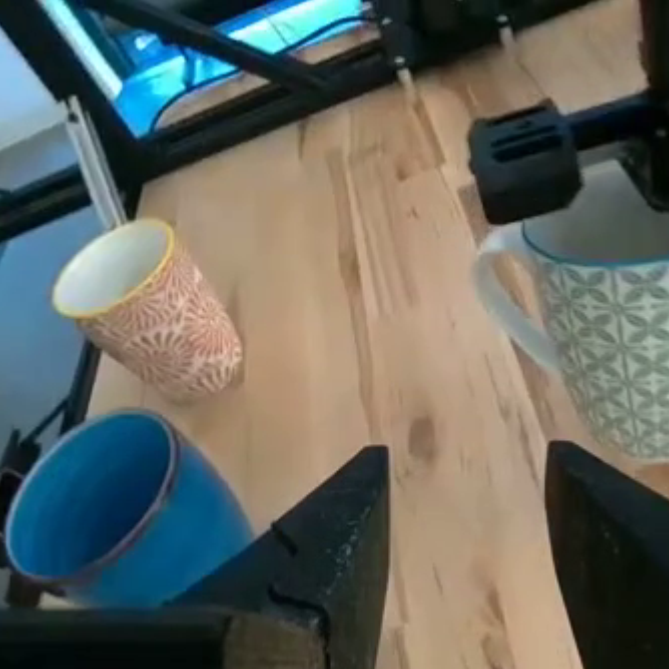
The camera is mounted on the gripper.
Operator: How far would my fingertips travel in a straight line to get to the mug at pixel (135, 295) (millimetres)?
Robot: 319 mm
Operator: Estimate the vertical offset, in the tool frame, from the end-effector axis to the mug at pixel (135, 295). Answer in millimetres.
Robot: 41 mm down
